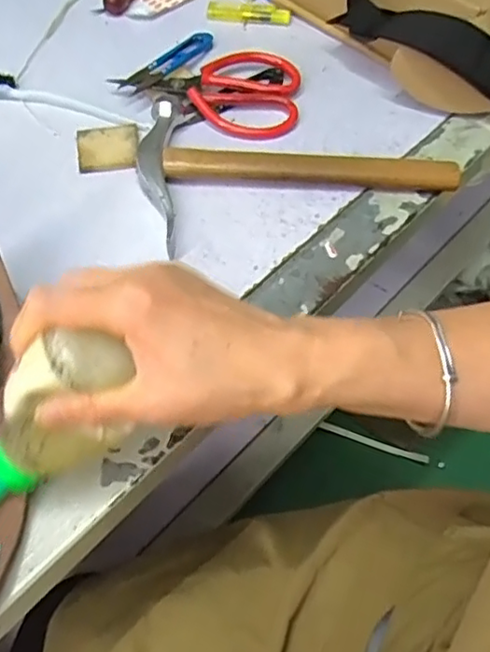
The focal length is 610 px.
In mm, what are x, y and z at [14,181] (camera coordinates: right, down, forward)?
(-178, -112, 446)

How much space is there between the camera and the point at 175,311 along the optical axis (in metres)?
0.26

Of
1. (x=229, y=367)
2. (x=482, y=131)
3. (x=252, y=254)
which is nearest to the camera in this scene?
(x=229, y=367)

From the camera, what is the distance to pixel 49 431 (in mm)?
277

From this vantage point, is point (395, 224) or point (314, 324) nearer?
point (314, 324)

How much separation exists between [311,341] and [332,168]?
0.22 metres

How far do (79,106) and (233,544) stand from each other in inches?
15.14

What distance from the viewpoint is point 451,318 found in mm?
314

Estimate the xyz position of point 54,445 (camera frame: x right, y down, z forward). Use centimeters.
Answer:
(-8.9, 5.5, 28.2)

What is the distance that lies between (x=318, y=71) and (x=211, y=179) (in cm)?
16.6

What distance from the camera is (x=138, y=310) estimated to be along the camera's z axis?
258 millimetres

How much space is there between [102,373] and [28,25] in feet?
1.56

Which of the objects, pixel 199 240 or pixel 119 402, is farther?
pixel 199 240

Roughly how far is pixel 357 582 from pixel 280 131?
0.34 metres

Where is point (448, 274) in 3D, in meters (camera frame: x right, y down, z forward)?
(0.316, -0.083, 0.976)

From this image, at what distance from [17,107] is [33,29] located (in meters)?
0.14

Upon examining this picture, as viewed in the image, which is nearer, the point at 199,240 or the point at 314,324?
the point at 314,324

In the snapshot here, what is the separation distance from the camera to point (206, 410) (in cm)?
26.8

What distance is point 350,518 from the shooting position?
1.579ft

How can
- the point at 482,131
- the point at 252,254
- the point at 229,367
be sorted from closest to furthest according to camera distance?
the point at 229,367 → the point at 252,254 → the point at 482,131

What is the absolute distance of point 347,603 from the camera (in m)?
0.44

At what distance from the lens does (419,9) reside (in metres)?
0.47

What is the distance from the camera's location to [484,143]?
488 mm
